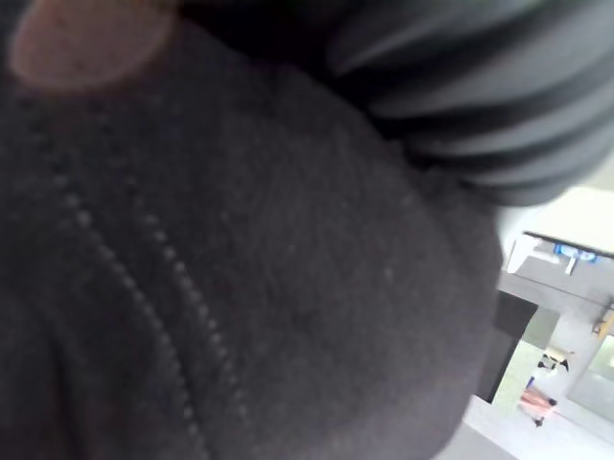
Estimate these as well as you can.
Depth ordering question: point <88, 258> in front of point <177, 319> relative to the camera?
(A) Yes
(B) No
(A) Yes
Depth ordering question: point <271, 356> in front of point <189, 121> relative to the camera?
(A) Yes
(B) No
(B) No
Please give distance of point <299, 113> from point <88, 258>.
(A) 1.3 inches
(B) 3.0 inches
(C) 2.0 inches
(C) 2.0 inches
What is the distance between the camera and point <40, 173>?
(A) 1.8 inches
(B) 1.3 inches
(A) 1.8 inches
How far from the camera would you say point <483, 126> is?
(A) 3.6 inches
(B) 5.5 inches
(C) 8.3 inches
(D) 2.4 inches
(D) 2.4 inches
What is the distance between the camera and point <299, 113>?
(A) 10.6 inches
(B) 5.2 inches
(C) 2.6 inches
(D) 1.3 inches
(C) 2.6 inches
